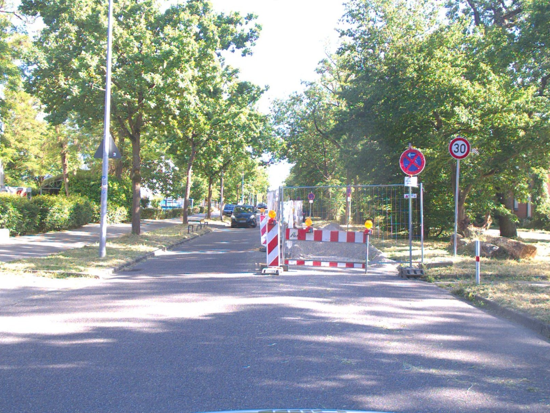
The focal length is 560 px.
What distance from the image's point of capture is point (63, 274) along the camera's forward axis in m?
12.6

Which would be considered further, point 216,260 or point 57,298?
point 216,260

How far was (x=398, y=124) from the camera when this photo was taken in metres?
21.5

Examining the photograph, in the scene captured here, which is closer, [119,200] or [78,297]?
[78,297]

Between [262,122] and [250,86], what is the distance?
4371 millimetres

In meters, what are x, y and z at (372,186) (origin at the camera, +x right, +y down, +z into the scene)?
(4.87, -0.95, 27.74)

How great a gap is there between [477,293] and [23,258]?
11.7 m

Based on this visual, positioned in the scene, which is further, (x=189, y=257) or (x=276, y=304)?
(x=189, y=257)

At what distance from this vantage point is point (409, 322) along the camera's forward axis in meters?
7.69

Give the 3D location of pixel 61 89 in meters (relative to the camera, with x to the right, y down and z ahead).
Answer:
(-8.81, -4.56, 22.80)

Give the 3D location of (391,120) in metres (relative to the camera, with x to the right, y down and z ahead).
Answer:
(4.48, -3.16, 21.43)

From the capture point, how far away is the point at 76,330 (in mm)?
7072

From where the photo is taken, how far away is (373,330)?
7099mm

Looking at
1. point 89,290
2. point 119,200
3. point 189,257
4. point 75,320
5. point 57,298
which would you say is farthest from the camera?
point 119,200

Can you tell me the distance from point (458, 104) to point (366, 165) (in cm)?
774

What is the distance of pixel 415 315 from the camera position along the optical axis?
810 cm

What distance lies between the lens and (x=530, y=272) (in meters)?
12.7

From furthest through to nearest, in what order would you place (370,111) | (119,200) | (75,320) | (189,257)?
(119,200)
(370,111)
(189,257)
(75,320)

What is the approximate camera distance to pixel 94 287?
11214 millimetres

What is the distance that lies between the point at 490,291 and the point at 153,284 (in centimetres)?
653

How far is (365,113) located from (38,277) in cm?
1345

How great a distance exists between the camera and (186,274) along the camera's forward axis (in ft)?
43.4

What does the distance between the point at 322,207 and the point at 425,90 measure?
42.0 meters
